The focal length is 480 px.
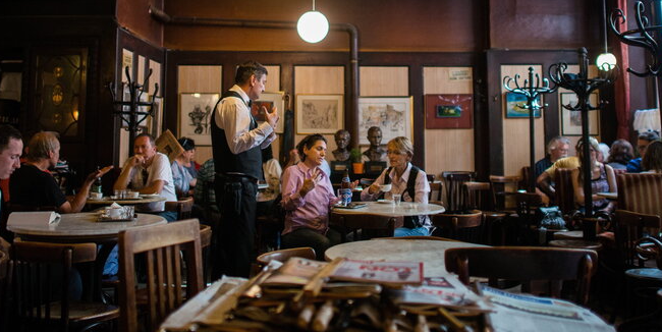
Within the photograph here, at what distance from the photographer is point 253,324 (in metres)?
0.88

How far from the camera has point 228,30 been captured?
8.32 metres

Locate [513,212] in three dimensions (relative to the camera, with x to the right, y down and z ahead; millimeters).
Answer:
(2437, 617, 6161)

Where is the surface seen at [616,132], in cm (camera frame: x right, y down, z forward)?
(474, -55, 759)

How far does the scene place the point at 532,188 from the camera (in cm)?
616

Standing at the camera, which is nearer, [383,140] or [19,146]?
[19,146]

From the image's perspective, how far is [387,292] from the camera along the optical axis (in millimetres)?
923

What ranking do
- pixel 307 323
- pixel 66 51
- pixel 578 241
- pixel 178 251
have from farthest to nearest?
pixel 66 51, pixel 578 241, pixel 178 251, pixel 307 323

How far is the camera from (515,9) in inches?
311

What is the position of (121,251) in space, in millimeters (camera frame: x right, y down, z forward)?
(-595, 244, 1399)

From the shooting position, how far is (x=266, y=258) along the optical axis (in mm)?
1813

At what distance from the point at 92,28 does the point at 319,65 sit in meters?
3.37

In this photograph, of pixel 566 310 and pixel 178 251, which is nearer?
pixel 566 310

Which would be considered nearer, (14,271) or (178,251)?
(178,251)

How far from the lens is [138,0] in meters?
7.39

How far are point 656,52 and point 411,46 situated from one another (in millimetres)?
5746

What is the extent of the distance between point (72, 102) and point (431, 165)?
542cm

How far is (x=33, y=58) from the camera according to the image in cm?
667

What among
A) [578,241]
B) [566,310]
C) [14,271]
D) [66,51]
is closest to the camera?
[566,310]

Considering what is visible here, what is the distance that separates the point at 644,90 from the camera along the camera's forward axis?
7.39 meters

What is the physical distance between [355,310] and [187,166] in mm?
6074

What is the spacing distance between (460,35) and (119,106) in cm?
552

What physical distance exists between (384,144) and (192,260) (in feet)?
21.6
